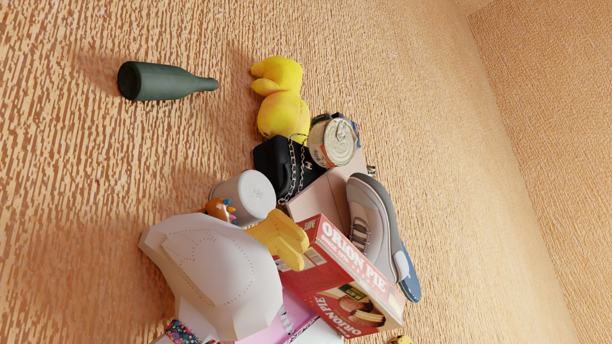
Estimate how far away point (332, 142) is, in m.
0.75
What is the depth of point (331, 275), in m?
0.67
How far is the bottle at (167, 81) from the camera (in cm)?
68.1
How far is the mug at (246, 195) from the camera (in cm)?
69.6
